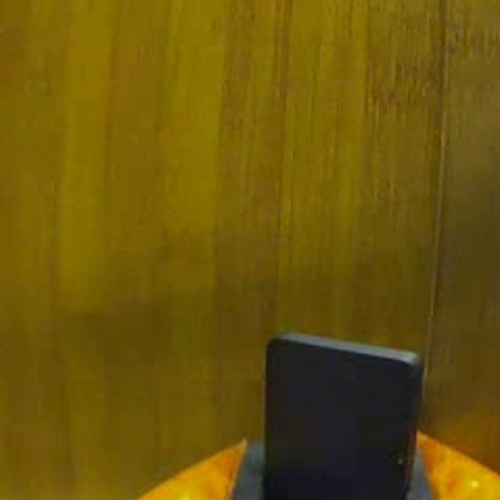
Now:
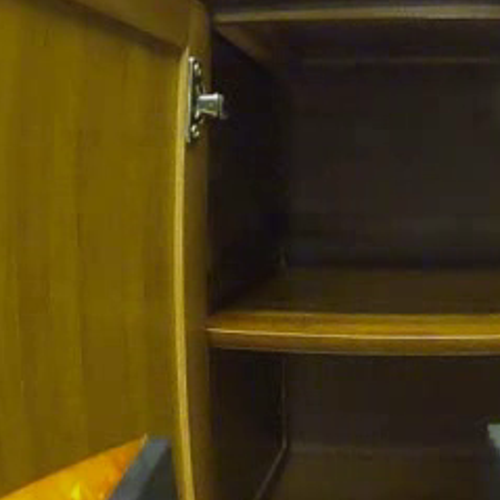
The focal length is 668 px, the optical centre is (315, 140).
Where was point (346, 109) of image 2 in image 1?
hidden
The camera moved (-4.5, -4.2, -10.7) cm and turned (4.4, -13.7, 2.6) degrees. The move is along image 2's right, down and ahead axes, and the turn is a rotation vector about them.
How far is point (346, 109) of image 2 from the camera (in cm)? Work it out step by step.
Match in image 1: hidden, so can't triangulate
Depth ≈ 76.4 cm
